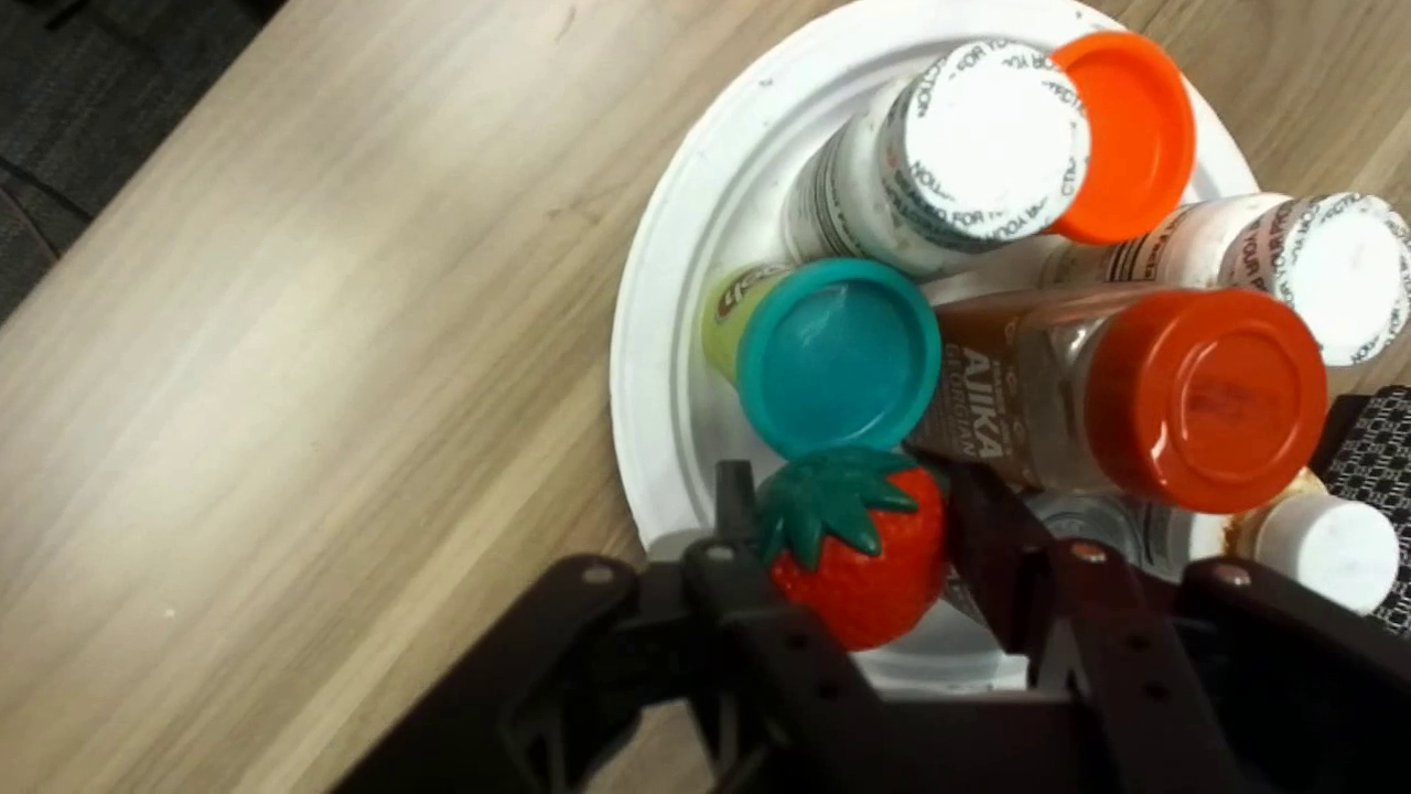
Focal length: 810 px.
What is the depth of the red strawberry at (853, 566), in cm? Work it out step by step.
Physical size ≈ 4.1 cm
Edges: (845, 448), (859, 648)
Apparent size = √((859 − 845)² + (648 − 448)²) = 200 px
Distance from the camera = focal length × physical size ÷ apparent size = 810 × 4.1 ÷ 200 = 16.6 cm
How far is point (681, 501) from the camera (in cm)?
22.1
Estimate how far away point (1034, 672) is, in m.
0.13
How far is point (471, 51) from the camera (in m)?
0.22
